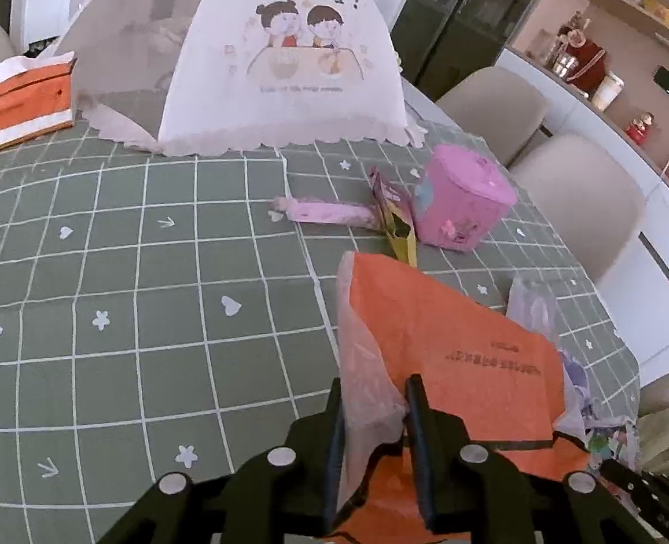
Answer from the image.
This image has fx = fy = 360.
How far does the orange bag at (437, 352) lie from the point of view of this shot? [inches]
4.9 in
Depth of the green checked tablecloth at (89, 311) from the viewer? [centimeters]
21.2 cm
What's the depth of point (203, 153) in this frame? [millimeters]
347 mm
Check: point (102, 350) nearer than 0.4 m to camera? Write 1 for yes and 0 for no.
1
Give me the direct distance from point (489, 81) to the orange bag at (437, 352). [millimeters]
1263 mm
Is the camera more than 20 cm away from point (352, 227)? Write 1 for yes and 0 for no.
1
